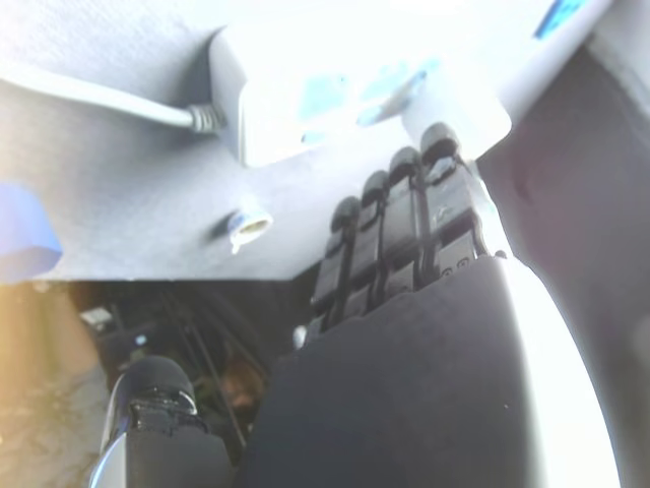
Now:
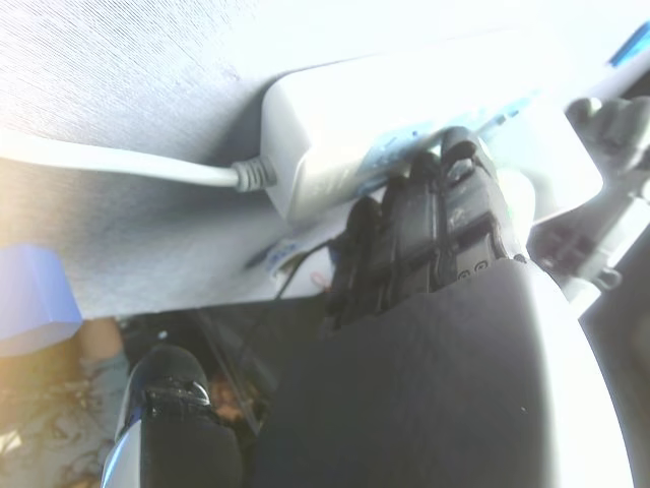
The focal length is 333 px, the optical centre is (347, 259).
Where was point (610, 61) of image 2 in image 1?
[535, 34]
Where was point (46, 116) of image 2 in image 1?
[31, 54]
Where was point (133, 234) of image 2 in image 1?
[104, 182]
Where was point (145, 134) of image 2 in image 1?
[112, 78]
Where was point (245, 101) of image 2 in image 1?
[194, 51]
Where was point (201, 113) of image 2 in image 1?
[158, 60]
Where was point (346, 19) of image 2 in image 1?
out of view
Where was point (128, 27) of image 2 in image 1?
out of view
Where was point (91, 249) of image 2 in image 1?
[67, 195]
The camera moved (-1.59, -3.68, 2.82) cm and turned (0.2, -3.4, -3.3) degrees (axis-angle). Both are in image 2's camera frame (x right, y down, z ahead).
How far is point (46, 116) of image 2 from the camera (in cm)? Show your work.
In image 1: (31, 54)
Lens distortion: too large to triangulate
Estimated depth ≈ 8.8 cm
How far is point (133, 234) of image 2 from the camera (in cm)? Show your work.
In image 1: (104, 182)
Lens distortion: small
Without the rotation = (104, 182) rotated by (-0.2, 3.4, 3.3) degrees = (138, 173)
Shift in y = 173 - 234 = -61 px
Pixels from centre = 173 - 259 = -86 px
Depth = (focal length * move down - pixels from centre * move ahead) / shift = (333 * (-3.68) - (-86) * 2.82) / (-61) = (-1225.44 - (-242.52)) / (-61) = -982.92 / (-61) = 16.1 cm
